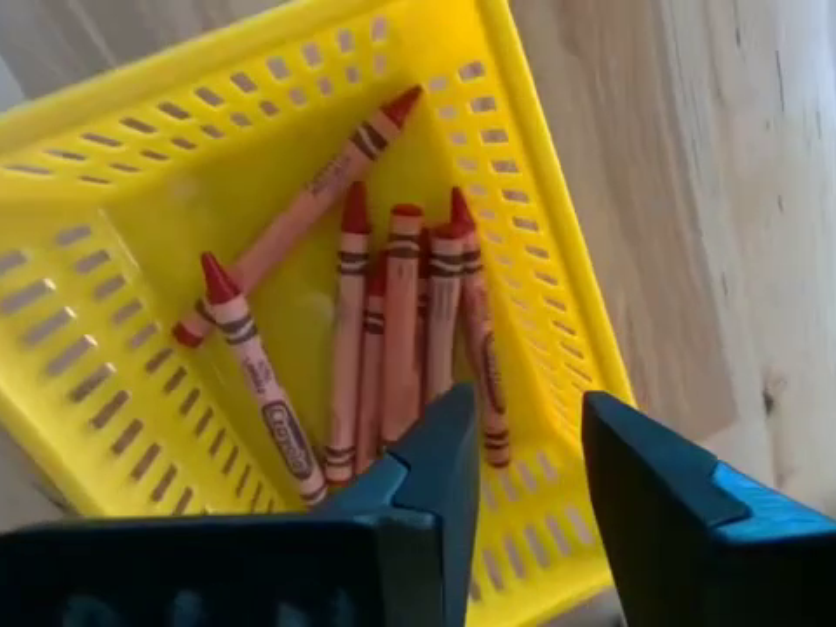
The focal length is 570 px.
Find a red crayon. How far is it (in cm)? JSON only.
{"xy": [474, 293], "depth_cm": 16.6}
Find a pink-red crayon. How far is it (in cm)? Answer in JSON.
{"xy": [382, 128], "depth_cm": 14.9}
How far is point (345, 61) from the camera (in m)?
0.127
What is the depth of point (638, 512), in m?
0.078
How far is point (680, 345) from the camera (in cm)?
20.5
